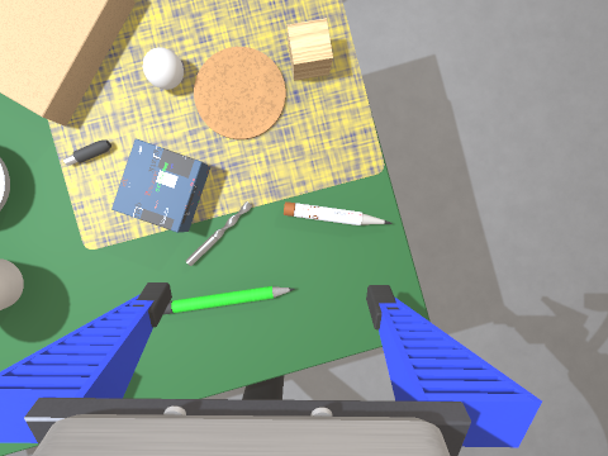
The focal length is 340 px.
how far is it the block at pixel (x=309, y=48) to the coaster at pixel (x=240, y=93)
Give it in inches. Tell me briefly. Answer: Somewhere around 3 inches.
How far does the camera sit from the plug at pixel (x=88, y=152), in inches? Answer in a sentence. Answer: That's 14 inches.
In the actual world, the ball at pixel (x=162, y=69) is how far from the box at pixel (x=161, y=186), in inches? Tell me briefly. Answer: Roughly 5 inches in a straight line.
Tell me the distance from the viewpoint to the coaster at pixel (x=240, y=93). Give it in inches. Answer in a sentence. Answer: Its depth is about 15 inches.
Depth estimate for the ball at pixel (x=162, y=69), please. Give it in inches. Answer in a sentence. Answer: The ball at pixel (x=162, y=69) sits about 13 inches away.
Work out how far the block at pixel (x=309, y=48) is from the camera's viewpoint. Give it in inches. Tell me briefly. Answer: About 13 inches from the camera.
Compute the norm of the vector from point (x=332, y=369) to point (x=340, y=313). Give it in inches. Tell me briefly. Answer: Best guess: 33 inches.
